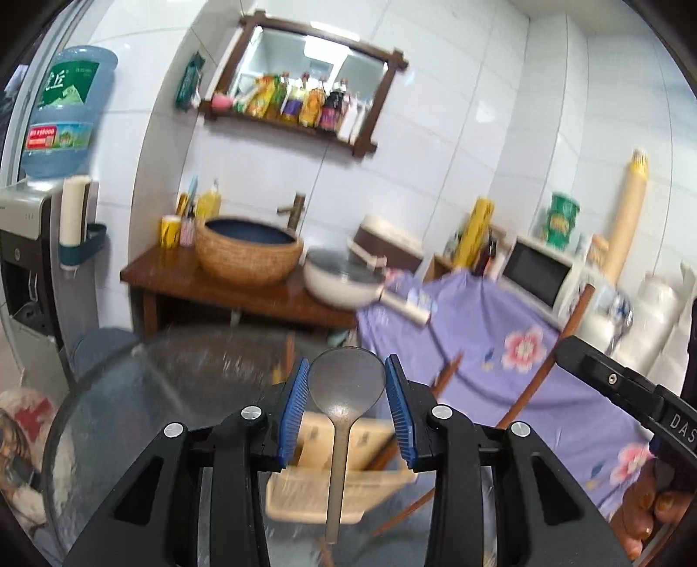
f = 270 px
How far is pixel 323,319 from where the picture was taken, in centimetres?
82.0 cm
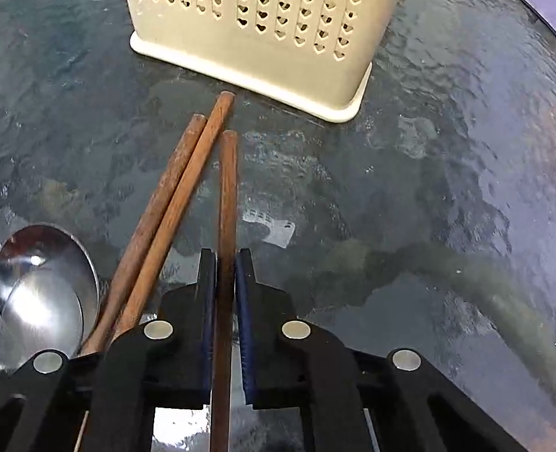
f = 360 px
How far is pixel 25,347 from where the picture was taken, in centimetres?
10.3 cm
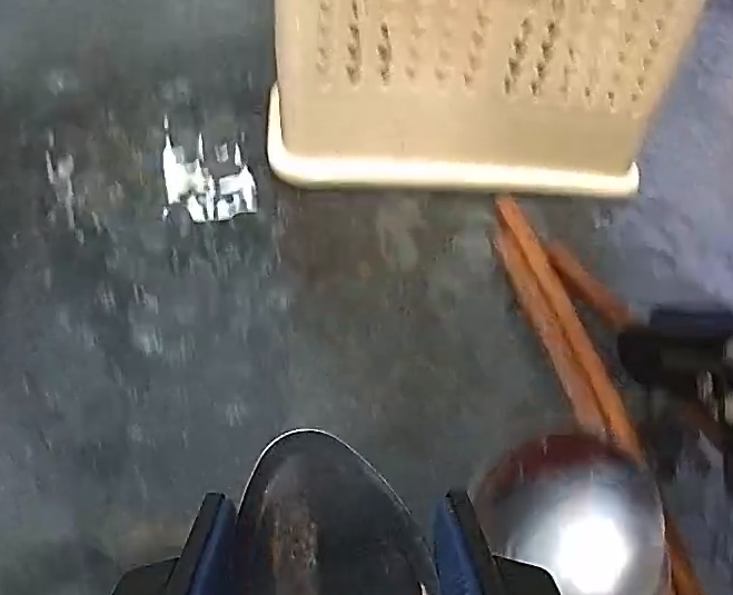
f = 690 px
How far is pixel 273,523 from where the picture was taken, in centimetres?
11.1 cm
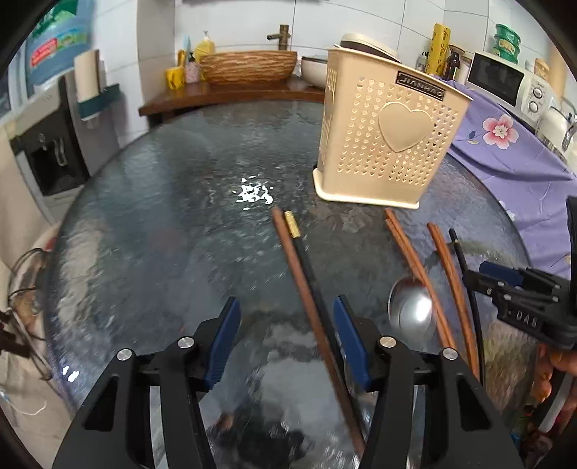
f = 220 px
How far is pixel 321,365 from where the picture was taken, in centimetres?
13.1 cm
